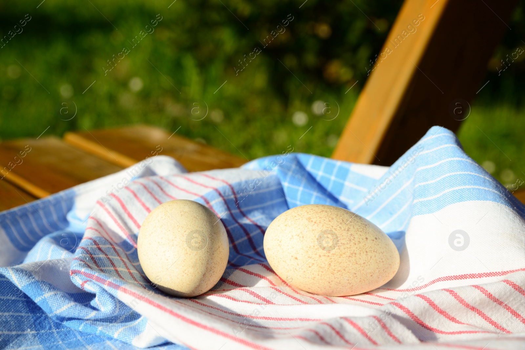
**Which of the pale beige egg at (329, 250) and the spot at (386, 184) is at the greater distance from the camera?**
The spot at (386, 184).

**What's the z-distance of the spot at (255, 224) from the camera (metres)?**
Approximately 0.383 meters.

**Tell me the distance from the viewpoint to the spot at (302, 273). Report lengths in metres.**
Approximately 0.321 meters.

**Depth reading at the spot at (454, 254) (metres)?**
Approximately 0.325 meters.

